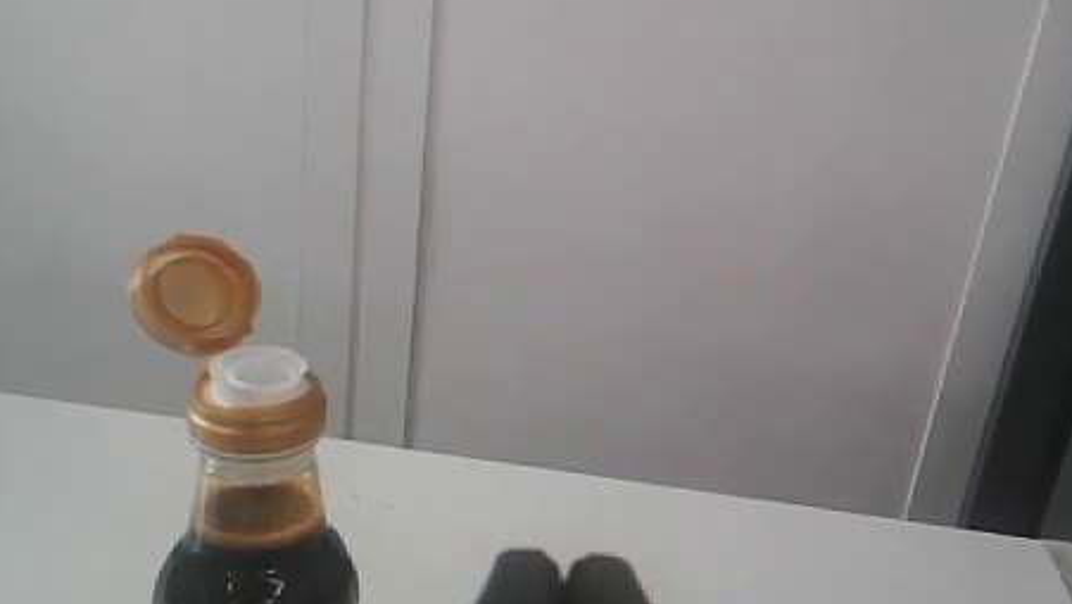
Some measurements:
(1) From this photo, how wide is the open cap @ x=196, y=296 in cm?
Solution: I'd say 3.9 centimetres.
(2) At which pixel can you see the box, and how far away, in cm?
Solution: I'd need a view that shows the box, and this one doesn't.
